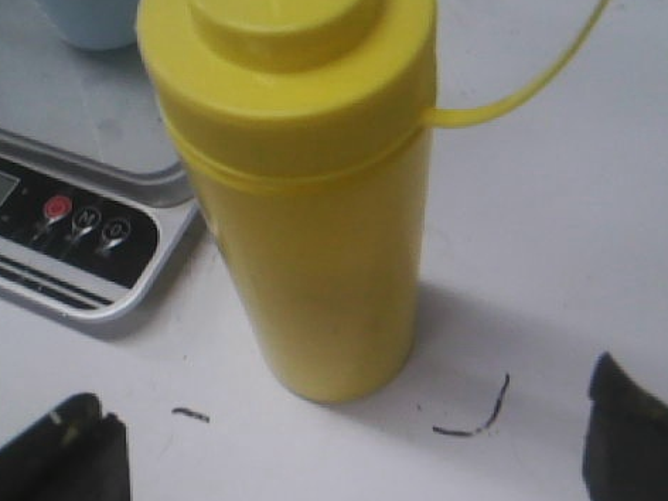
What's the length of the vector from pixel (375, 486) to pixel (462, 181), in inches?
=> 5.4 inches
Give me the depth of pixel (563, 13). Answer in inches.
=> 14.0 inches
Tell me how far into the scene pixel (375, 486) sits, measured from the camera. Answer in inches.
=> 9.5 inches
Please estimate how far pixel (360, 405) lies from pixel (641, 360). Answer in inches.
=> 4.2 inches
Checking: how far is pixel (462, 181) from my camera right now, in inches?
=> 12.1 inches
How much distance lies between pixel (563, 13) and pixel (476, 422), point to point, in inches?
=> 8.7 inches
